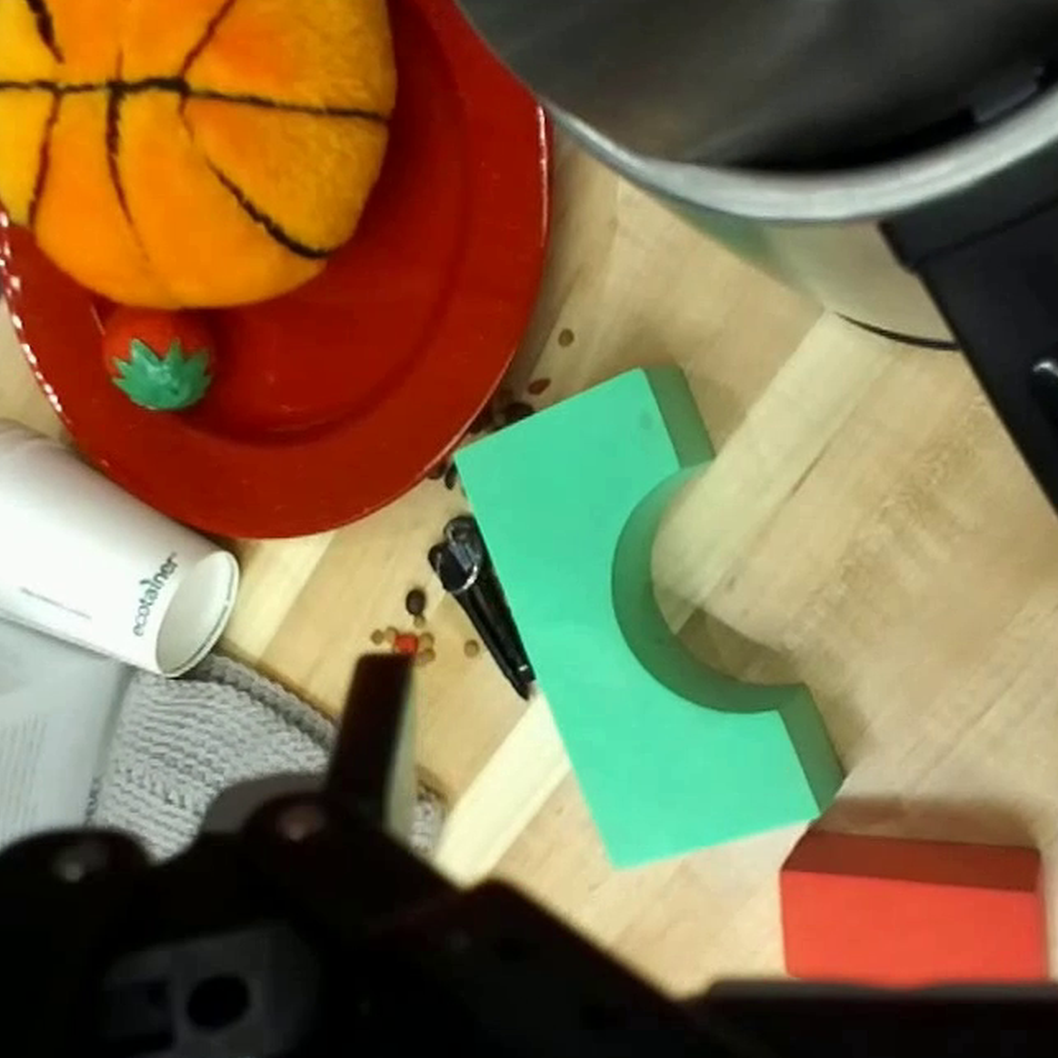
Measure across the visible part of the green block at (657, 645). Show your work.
Real span ≈ 15.1 cm
Edge pixels: (561, 403), (734, 837)
Apparent span = √((734 - 561)² + (837 - 403)²) = 467 px
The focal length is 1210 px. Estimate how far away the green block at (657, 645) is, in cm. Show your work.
Distance = focal length · real span / apparent span = 1210 · 15.1 / 467 = 39.1 cm
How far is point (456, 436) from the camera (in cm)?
42.0
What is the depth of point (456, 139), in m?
0.423
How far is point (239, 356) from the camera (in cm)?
48.6
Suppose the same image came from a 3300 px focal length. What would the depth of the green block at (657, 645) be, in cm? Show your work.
Distance = focal length · real span / apparent span = 3300 · 15.1 / 467 = 106.7 cm
